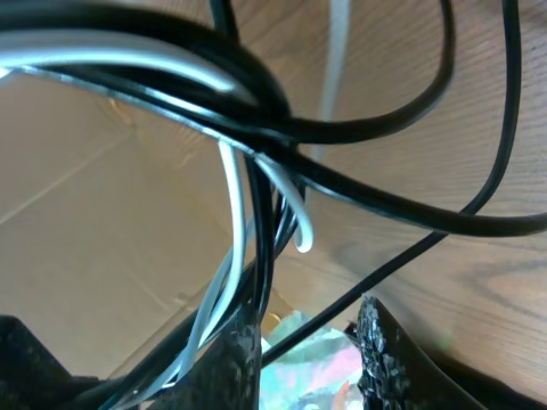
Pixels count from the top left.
[request] How far does the camera sit from point (131, 121)? Tell me briefly.
[reply] 84.2 cm from the camera.
[request] Need depth of point (108, 170) from the camera. Tell me briefly.
[reply] Roughly 83.1 cm.
[request] What distance separates point (332, 350) from the camera? Answer in a sentence.
[reply] The camera is 105.4 cm from point (332, 350).
[request] Tell me if point (1, 261) is farther away than point (521, 68). True or false?
[reply] true
[request] how far apart point (521, 68) and point (131, 121)
Tell me briefly.
[reply] About 82.0 cm, straight-line.
[request] Let me know the depth of point (356, 96). Tell me briefly.
[reply] 23.8 cm, roughly.
[request] How far does point (332, 113) lie from the point of view of this shot? Answer in a sentence.
[reply] I'd estimate 26.9 cm.
